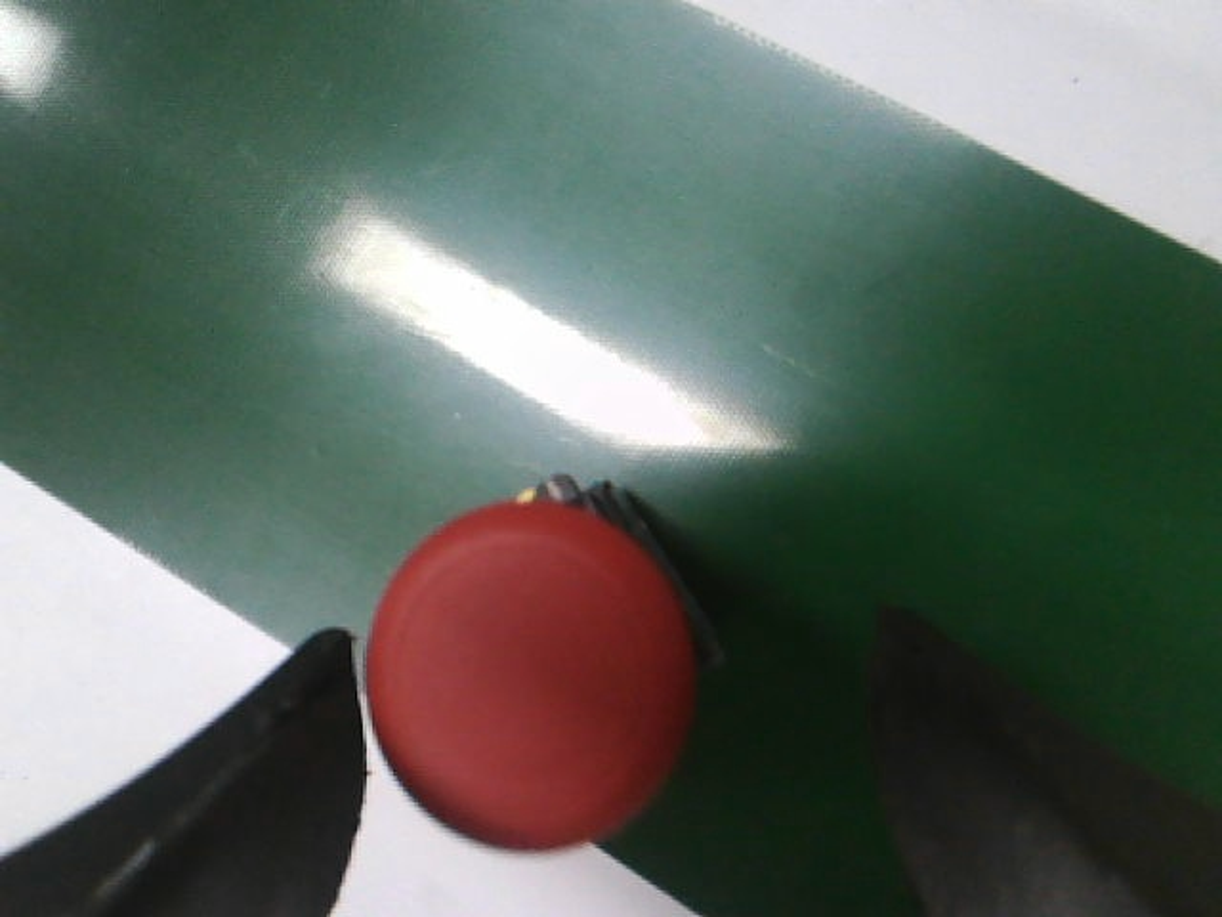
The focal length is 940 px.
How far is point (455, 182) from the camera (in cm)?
19.3
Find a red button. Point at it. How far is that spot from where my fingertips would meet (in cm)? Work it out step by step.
Where the fingertips would meet: at (629, 694), depth ≈ 11.7 cm
Red button: at (531, 660), depth ≈ 10.0 cm
Forward = object depth - fingertip depth = 10.0 - 11.7 = -1.7 cm
Right of the fingertips ≈ -1.1 cm
Down from the fingertips ≈ -0.8 cm
Distance = √(forward² + right² + down²) = √((-1.7)² + (-1.1)² + (-0.8)²) = 2.2 cm
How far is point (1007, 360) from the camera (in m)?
0.173
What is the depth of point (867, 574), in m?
0.174
